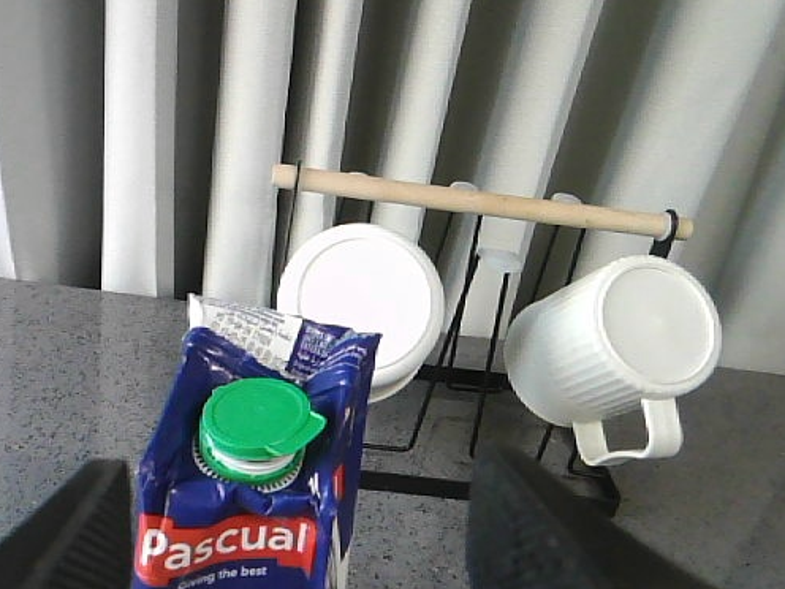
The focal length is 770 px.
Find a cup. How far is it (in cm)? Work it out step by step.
Position in the image: (624, 339)
Opposite edges: (537, 414), (718, 318)
Apparent span = sqrt((718 - 537)**2 + (414 - 318)**2) = 205 px
Real span ~ 11.1 cm
Distance from the camera = focal length * real span / apparent span = 770 * 11.1 / 205 = 41.7 cm
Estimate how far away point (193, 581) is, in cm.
20.9
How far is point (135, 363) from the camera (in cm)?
55.9
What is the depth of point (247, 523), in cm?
20.8
